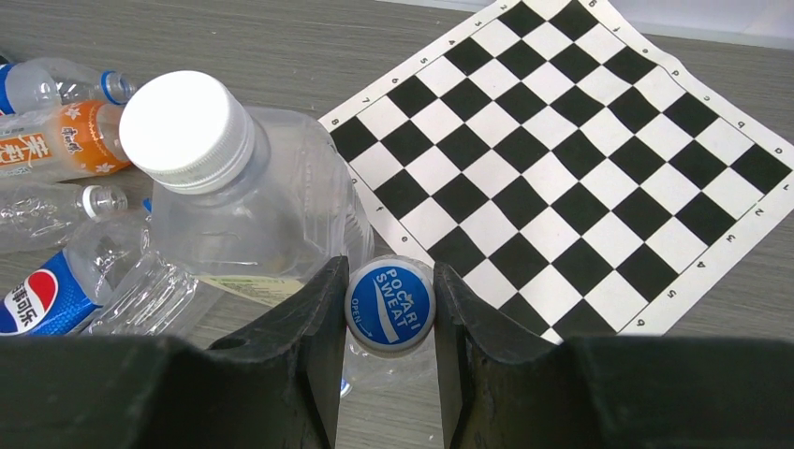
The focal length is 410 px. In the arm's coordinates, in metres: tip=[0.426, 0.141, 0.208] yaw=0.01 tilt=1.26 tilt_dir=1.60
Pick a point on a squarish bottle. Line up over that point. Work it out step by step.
Squarish bottle: at (257, 214)
Where the gripper would land: (390, 271)
Error right in the picture ~ -0.053 m
Error up in the picture ~ 0.024 m
Picture right, in the arm's axes = (cos(yaw), sin(yaw)) = (cos(0.01), sin(0.01)) = (1.000, 0.010)
Picture up, in the arm's axes = (-sin(yaw), cos(yaw)) = (-0.010, 1.000)
Move = error right * picture right + error up * picture up = -0.053 * (1.000, 0.010) + 0.024 * (-0.010, 1.000) = (-0.053, 0.023) m
New position = tip + move = (0.426, 0.141) + (-0.053, 0.023) = (0.373, 0.164) m
Distance to move = sqrt((-0.053)**2 + 0.023**2) = 0.058 m
Lined up before the move (within 0.02 m)? 0.058 >= 0.02, so no
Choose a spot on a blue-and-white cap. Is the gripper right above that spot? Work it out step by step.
Blue-and-white cap: at (389, 298)
Where the gripper would land: (390, 271)
Error right in the picture ~ 0.001 m
Error up in the picture ~ -0.013 m
Picture right, in the arm's axes = (cos(yaw), sin(yaw)) = (cos(0.01), sin(0.01)) = (1.000, 0.010)
Picture up, in the arm's axes = (-sin(yaw), cos(yaw)) = (-0.010, 1.000)
Move = error right * picture right + error up * picture up = 0.001 * (1.000, 0.010) + (-0.013) * (-0.010, 1.000) = (0.001, -0.013) m
New position = tip + move = (0.426, 0.141) + (0.001, -0.013) = (0.427, 0.128) m
Distance to move = sqrt(0.001**2 + (-0.013)**2) = 0.013 m
Lined up (within 0.02 m)? 0.013 < 0.02, so yes
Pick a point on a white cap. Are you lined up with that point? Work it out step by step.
White cap: at (185, 126)
Where the gripper would land: (390, 271)
Error right in the picture ~ -0.064 m
Error up in the picture ~ 0.039 m
Picture right, in the arm's axes = (cos(yaw), sin(yaw)) = (cos(0.01), sin(0.01)) = (1.000, 0.010)
Picture up, in the arm's axes = (-sin(yaw), cos(yaw)) = (-0.010, 1.000)
Move = error right * picture right + error up * picture up = -0.064 * (1.000, 0.010) + 0.039 * (-0.010, 1.000) = (-0.064, 0.038) m
New position = tip + move = (0.426, 0.141) + (-0.064, 0.038) = (0.362, 0.179) m
Distance to move = sqrt((-0.064)**2 + 0.038**2) = 0.074 m
Lined up (within 0.02 m)? 0.074 >= 0.02, so no
